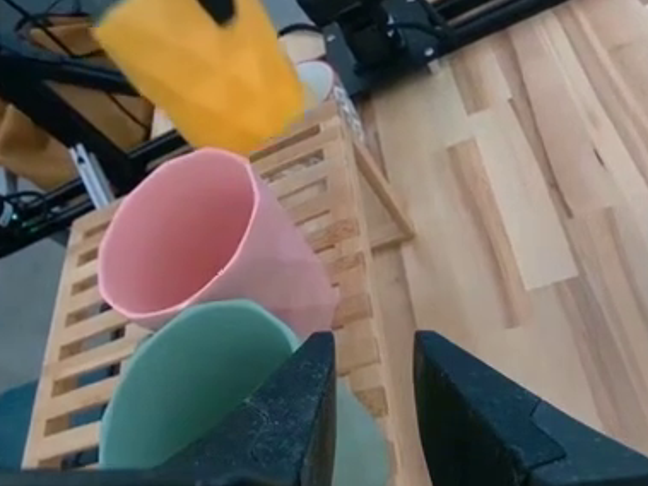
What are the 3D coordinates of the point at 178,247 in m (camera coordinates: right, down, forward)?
(-0.075, 0.002, 0.284)

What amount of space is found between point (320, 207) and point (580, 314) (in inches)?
8.51

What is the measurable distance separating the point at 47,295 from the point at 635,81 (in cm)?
209.3

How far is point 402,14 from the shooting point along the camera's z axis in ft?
2.06

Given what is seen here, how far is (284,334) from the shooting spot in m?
0.19

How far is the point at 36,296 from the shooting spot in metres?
2.11

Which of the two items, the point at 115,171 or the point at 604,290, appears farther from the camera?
the point at 115,171

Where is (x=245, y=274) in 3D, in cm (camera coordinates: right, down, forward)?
(-3.2, 1.3, 22.6)

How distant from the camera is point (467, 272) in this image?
0.47m

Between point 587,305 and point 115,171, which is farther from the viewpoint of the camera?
point 115,171

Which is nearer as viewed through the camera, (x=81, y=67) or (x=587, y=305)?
(x=587, y=305)

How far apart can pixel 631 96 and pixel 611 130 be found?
39 millimetres

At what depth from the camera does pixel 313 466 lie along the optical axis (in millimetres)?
71

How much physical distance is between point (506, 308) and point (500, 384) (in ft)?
1.24

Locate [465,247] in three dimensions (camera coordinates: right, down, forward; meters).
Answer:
(0.124, 0.004, 0.482)

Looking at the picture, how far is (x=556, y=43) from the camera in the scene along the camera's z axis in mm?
553

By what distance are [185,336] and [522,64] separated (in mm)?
479

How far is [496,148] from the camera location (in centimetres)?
52.1

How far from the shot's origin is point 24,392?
30.81 inches

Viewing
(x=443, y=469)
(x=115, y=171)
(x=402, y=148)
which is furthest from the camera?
(x=115, y=171)

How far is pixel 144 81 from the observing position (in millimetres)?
299

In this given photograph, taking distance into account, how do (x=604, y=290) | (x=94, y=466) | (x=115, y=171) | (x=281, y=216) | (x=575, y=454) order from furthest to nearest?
(x=115, y=171), (x=604, y=290), (x=94, y=466), (x=281, y=216), (x=575, y=454)

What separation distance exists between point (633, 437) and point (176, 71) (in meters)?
0.36
